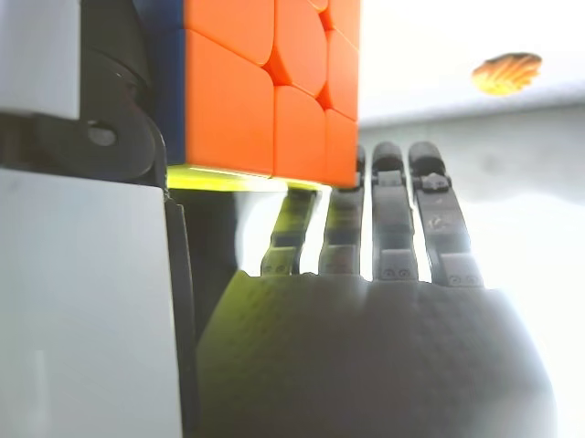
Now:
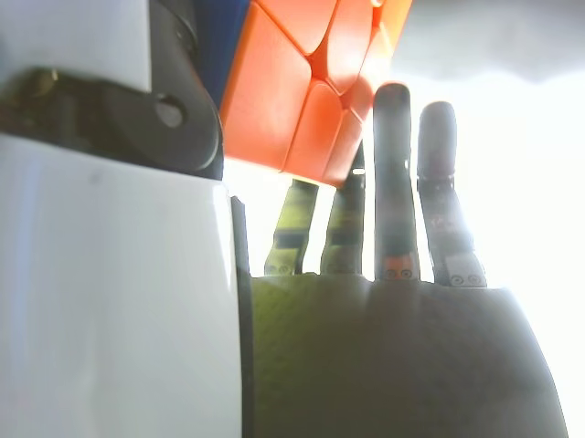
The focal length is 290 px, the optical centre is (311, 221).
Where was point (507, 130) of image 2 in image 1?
[560, 255]
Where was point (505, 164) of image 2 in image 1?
[561, 291]
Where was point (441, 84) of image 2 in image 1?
[478, 206]
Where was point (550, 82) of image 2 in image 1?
out of view
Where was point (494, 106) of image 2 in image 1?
[541, 229]
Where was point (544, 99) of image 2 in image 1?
out of view
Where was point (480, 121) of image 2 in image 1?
[526, 244]
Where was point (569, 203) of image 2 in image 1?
out of view
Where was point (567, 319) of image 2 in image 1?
out of view
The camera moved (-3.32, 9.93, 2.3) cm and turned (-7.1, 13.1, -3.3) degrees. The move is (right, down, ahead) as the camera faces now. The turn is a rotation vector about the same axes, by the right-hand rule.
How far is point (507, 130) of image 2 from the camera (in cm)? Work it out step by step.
In image 1: (560, 255)
Lens distortion: too large to triangulate
Depth ≈ 28.2 cm
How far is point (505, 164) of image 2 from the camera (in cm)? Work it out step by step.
In image 1: (561, 291)
Lens distortion: too large to triangulate
Depth ≈ 28.7 cm
